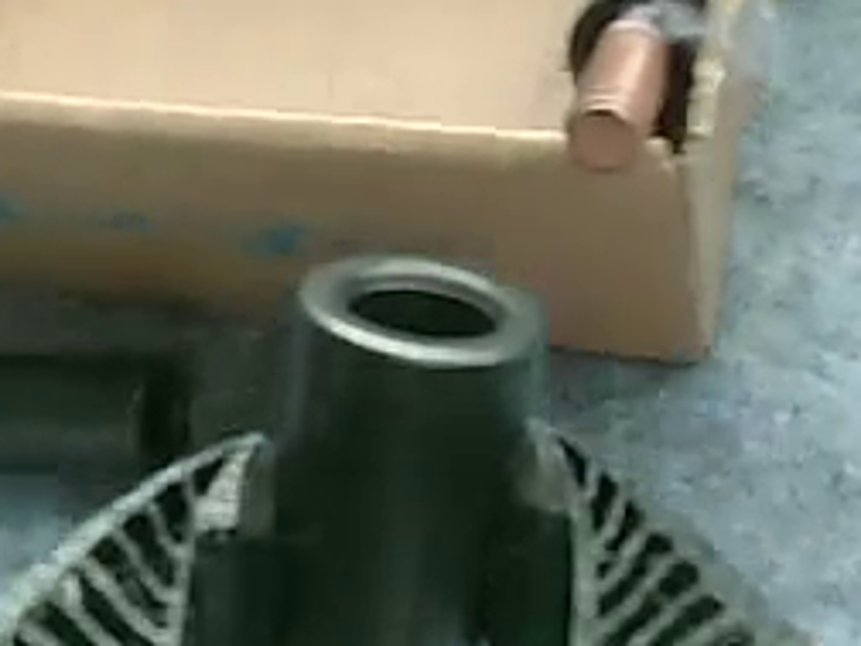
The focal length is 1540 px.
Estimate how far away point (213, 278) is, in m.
0.233
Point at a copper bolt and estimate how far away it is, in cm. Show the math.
Pixel: (620, 104)
Endpoints: (578, 79), (663, 103)
Size in pixels = √((663 − 578)² + (103 − 79)²) = 88 px
Physical size ≈ 1.0 cm
Depth = focal length × physical size / size in pixels = 1540 × 1.0 / 88 = 17.5 cm
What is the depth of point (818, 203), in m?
0.235
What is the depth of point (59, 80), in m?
0.283
